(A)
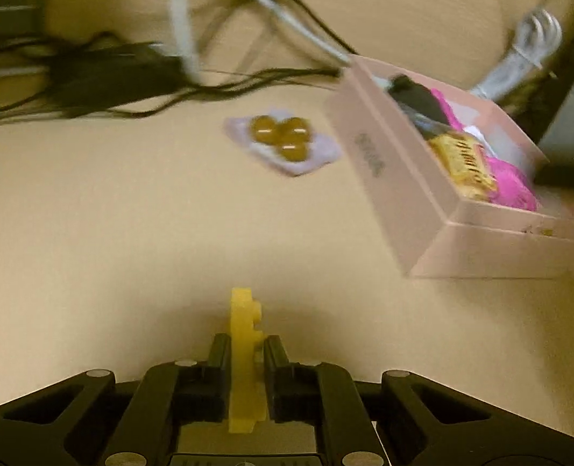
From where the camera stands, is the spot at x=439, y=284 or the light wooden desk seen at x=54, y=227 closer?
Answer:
The light wooden desk seen at x=54, y=227
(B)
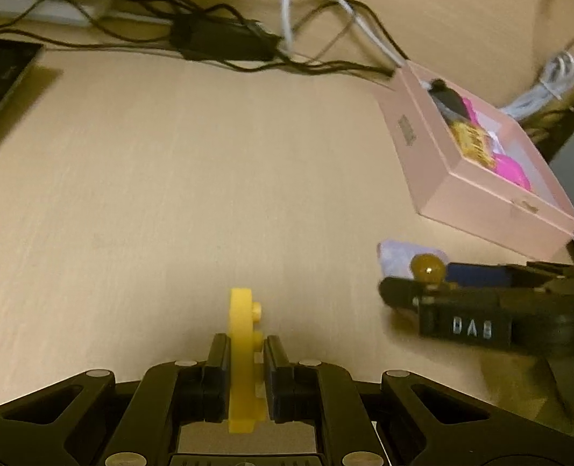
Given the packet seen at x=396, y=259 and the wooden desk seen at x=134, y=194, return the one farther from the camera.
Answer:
The packet
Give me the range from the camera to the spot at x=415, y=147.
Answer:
37.5 centimetres
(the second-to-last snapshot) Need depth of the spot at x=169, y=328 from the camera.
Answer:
18.3 centimetres
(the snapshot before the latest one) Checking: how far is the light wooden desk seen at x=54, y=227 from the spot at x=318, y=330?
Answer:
15.8 centimetres
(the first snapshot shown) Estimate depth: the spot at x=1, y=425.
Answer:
5.7 centimetres
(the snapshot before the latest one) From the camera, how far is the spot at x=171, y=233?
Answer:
22.4 centimetres
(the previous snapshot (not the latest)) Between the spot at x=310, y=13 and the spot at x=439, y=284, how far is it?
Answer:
27.5 centimetres
